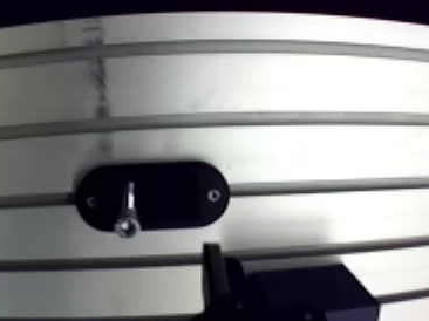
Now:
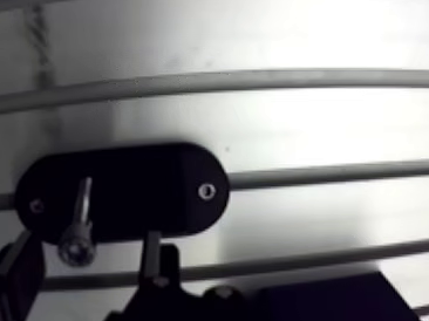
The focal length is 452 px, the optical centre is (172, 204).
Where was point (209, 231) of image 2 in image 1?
[214, 225]
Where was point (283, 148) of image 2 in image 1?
[268, 167]
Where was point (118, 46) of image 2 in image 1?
[156, 91]
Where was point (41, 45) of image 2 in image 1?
[101, 87]
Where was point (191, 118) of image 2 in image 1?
[204, 144]
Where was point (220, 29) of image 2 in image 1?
[227, 82]
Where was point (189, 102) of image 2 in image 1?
[203, 133]
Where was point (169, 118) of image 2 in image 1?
[188, 144]
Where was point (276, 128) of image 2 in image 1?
[263, 153]
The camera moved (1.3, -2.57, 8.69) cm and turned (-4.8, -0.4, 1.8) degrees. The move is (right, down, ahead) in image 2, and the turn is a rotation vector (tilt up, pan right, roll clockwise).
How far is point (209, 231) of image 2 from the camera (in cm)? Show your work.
Match in image 1: (214, 225)
Lens distortion: small
Corrected for the turn = (214, 225) rotated by (4.8, 0.4, -1.8) degrees = (217, 186)
Shift in y = 186 - 231 = -45 px
Pixels from centre = 186 - 204 = -18 px
Depth = (focal length * move down - pixels from centre * move ahead) / shift = (452 * (-2.57) - (-18) * 8.69) / (-45) = (-1161.64 - (-156.42)) / (-45) = -1005.22 / (-45) = 22.3 cm
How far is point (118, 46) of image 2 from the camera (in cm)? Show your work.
Match in image 1: (156, 91)
Lens distortion: too large to triangulate
Depth ≈ 19.6 cm
